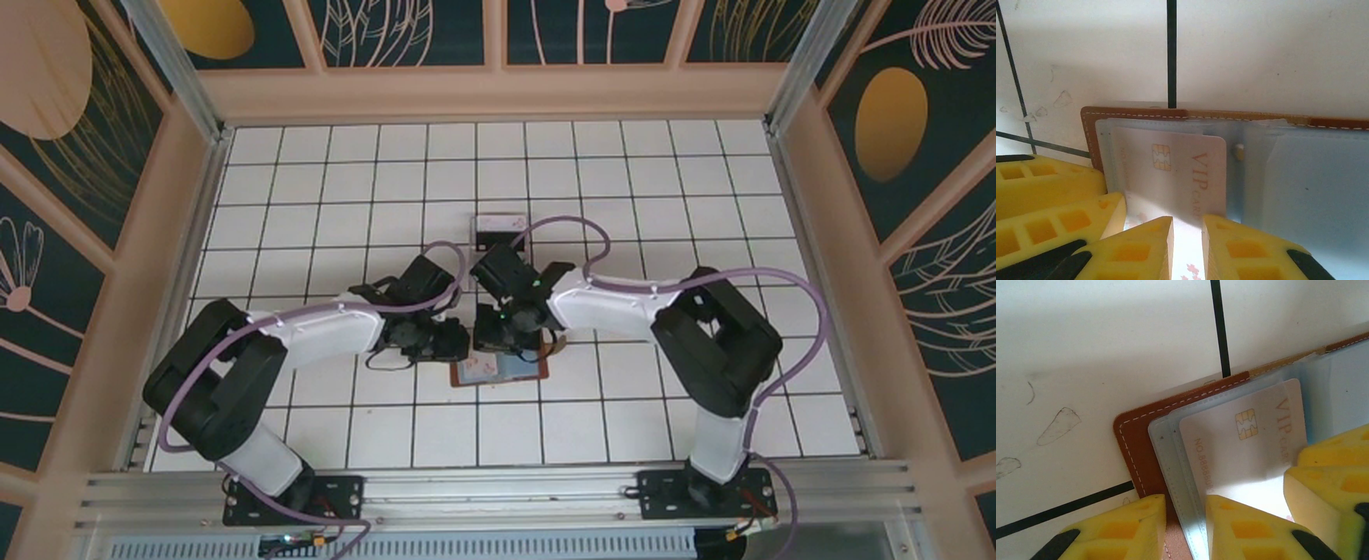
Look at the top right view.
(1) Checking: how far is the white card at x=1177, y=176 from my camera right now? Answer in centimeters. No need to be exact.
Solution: 9
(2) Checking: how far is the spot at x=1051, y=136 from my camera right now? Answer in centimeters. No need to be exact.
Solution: 14
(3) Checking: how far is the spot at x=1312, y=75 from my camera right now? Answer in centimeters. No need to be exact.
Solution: 7
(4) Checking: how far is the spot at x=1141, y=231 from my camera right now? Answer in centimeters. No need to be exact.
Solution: 8
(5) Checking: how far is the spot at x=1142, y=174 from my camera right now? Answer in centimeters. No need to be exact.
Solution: 10
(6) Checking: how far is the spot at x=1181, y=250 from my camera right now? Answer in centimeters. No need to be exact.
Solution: 11
